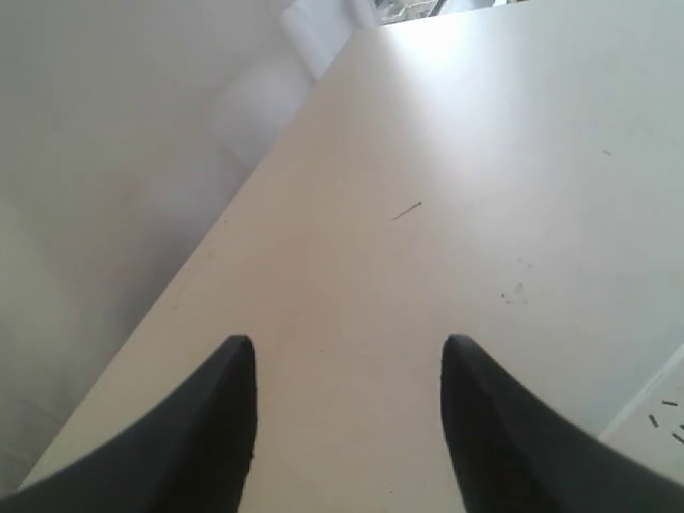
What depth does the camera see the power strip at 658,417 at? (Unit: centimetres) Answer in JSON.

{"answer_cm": 28.7}

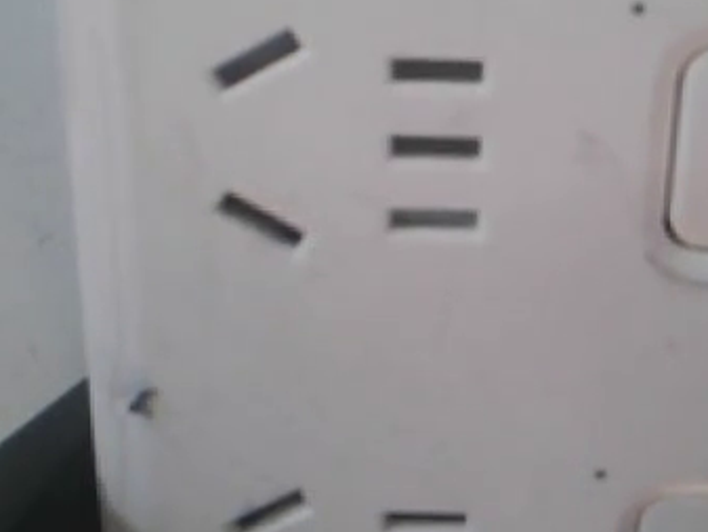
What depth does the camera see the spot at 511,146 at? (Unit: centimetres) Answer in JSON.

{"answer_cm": 7.0}

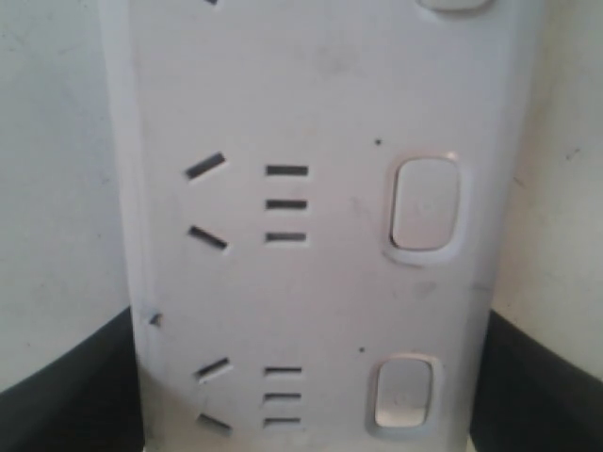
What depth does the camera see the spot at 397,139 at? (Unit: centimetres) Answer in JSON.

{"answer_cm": 7.3}

